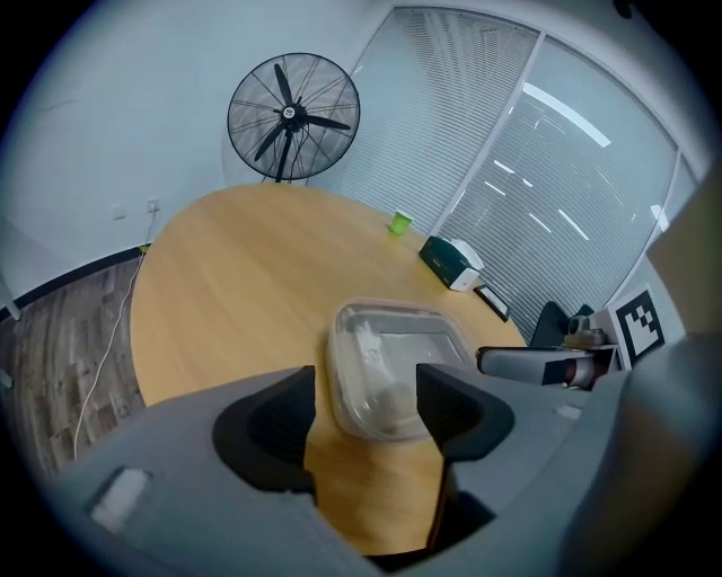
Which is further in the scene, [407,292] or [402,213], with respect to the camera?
[402,213]

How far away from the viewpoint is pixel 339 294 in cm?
22.6

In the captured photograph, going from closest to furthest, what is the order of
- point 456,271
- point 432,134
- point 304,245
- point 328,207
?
point 304,245 → point 456,271 → point 328,207 → point 432,134

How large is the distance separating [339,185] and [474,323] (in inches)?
47.61

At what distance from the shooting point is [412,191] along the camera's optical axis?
2.928 feet

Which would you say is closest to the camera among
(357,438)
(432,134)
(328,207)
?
(357,438)

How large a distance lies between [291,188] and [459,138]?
0.89 meters

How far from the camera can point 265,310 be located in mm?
159

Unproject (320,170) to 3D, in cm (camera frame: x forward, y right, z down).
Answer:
(90.1, -25.5, -69.7)

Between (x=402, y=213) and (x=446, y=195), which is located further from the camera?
(x=446, y=195)

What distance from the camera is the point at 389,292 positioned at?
11.19 inches

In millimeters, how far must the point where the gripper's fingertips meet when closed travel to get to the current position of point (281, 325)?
101

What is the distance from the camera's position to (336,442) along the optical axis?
10.0 cm

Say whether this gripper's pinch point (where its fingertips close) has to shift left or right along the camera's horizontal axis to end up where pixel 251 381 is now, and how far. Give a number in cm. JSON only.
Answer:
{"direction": "left", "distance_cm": 5.4}

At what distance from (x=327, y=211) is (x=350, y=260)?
9.92 inches

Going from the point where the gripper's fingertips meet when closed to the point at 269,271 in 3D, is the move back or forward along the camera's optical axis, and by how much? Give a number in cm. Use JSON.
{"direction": "forward", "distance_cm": 9.1}

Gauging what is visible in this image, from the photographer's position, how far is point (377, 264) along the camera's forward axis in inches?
13.51

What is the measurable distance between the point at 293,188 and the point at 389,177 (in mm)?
660

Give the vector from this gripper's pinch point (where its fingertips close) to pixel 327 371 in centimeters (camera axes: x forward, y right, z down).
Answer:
(3.0, -3.9, 2.2)

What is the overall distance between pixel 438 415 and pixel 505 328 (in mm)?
538

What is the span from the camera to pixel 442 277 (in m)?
0.43

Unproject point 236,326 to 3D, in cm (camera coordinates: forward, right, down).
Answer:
(13.3, -11.6, 3.7)

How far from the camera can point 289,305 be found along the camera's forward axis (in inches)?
6.97

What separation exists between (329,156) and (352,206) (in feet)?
1.79

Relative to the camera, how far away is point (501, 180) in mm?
632

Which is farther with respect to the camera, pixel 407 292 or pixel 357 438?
pixel 407 292

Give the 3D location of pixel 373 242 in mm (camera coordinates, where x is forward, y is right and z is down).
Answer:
(426, 28, -110)
